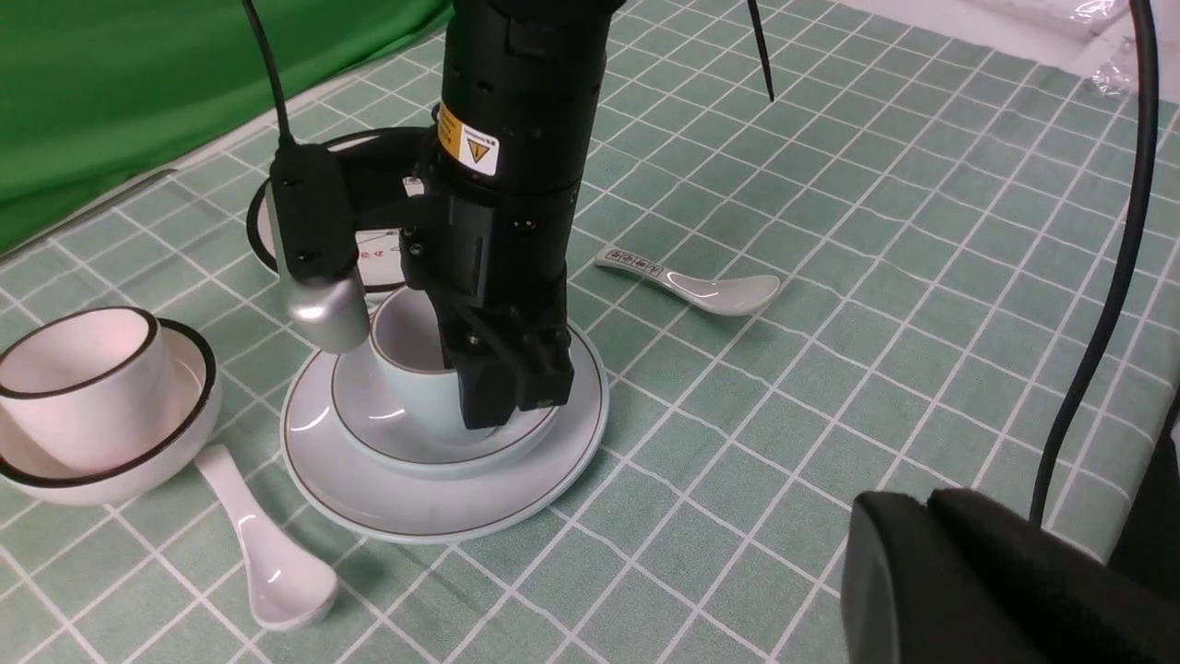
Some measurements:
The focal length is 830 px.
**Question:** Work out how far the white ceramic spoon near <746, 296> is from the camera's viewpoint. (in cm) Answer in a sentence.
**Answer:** I'd say 52.8 cm.

